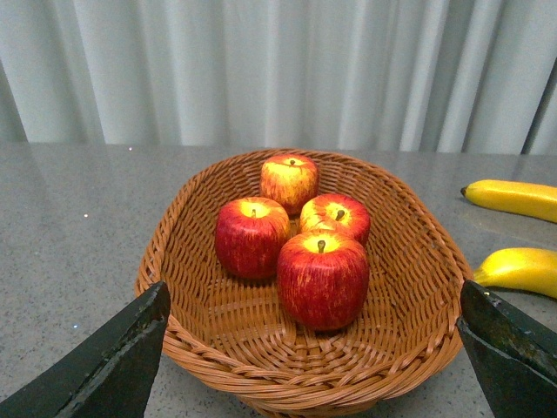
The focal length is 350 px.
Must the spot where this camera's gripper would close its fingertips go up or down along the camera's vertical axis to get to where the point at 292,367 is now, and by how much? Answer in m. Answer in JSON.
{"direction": "down", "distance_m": 0.084}

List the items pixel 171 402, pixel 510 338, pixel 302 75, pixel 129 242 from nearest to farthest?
pixel 510 338 → pixel 171 402 → pixel 129 242 → pixel 302 75

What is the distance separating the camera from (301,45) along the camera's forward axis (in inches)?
23.59

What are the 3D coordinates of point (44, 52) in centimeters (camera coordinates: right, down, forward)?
(-40.7, -28.2, 60.0)

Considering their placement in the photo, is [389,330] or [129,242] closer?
[389,330]

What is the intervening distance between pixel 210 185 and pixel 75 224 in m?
0.175

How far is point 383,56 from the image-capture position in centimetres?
60.8

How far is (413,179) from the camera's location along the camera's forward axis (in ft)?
1.807

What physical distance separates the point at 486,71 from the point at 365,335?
1.933ft

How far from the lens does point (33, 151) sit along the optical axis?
62.9 cm

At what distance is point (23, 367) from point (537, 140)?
32.51 inches

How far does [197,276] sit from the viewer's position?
0.984 feet

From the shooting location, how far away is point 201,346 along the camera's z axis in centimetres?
18.0

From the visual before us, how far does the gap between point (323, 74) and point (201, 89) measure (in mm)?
223

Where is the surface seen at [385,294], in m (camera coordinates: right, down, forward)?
(0.094, 0.070, 0.301)

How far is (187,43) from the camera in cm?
58.2

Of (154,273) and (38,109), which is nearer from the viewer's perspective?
(154,273)

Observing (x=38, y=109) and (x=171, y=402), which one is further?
(x=38, y=109)

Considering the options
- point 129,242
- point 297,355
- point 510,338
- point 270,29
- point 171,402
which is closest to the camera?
point 510,338

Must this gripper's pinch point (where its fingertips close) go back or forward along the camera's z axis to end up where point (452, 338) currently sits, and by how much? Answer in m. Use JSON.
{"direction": "forward", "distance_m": 0.086}

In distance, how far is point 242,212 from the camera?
295 mm

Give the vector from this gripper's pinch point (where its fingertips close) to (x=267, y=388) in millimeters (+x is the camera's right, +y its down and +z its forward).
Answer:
(-14, 60, 60)

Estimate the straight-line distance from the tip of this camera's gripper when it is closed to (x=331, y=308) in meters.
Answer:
0.144

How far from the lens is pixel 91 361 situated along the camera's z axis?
68mm

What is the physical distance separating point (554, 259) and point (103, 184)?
55.8 cm

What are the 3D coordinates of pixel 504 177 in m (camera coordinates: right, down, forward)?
(0.372, -0.061, 0.566)

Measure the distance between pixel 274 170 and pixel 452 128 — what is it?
17.47 inches
